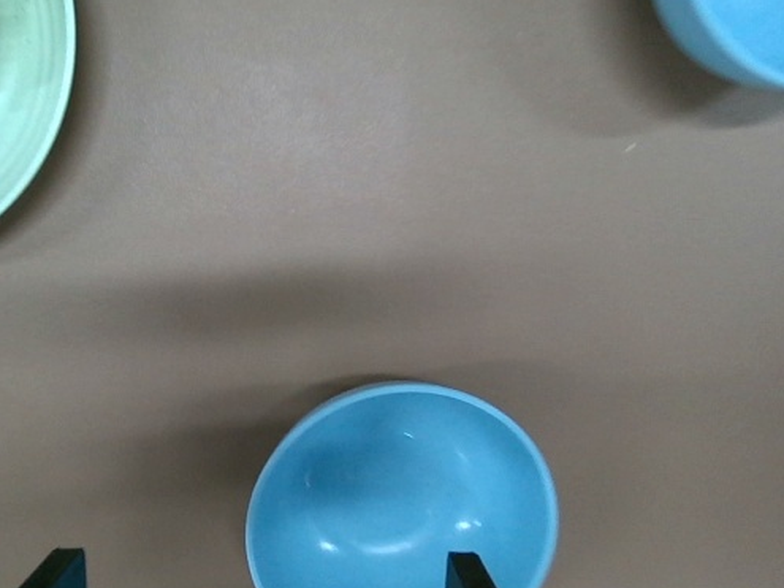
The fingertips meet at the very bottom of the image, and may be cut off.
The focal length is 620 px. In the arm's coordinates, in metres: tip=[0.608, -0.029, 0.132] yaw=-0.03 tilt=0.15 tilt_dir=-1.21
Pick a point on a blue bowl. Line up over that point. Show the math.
Blue bowl: at (403, 523)
Spot straight below the gripper: (269, 398)
Gap right in the image ~ 0.063 m
Gap up in the image ~ -0.063 m
Image right, in the arm's axes = (cos(yaw), sin(yaw)) = (cos(-0.03), sin(-0.03)) = (1.000, -0.030)
Image up, in the arm's axes = (-sin(yaw), cos(yaw)) = (0.030, 1.000)
Move = gap right * image right + gap up * image up = 0.063 * (1.000, -0.030) + (-0.063) * (0.030, 1.000) = (0.061, -0.065) m
New position = tip + move = (0.608, -0.029) + (0.061, -0.065) = (0.669, -0.094) m
Length of the move = sqrt(0.061**2 + (-0.065)**2) = 0.089 m
Lined up to begin with (within 0.02 m)? 0.089 >= 0.02, so no
